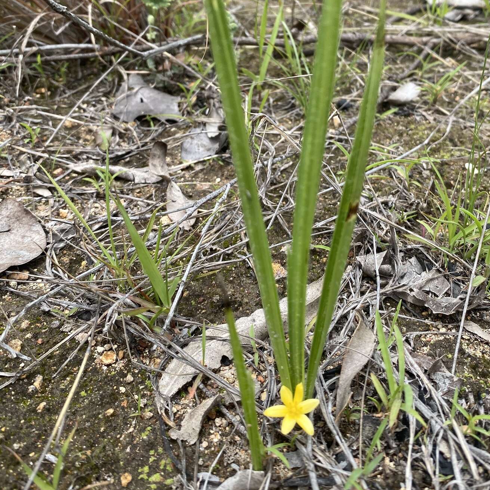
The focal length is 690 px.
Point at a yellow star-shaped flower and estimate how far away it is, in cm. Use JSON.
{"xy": [293, 410], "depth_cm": 27.0}
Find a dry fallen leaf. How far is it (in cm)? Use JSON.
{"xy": [222, 344], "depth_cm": 31.9}
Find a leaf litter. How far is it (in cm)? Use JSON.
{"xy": [144, 102], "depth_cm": 47.5}
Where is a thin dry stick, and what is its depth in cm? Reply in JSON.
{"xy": [483, 231], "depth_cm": 34.3}
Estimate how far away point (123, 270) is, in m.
0.33
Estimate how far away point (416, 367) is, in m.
0.30
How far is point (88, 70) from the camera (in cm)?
51.0
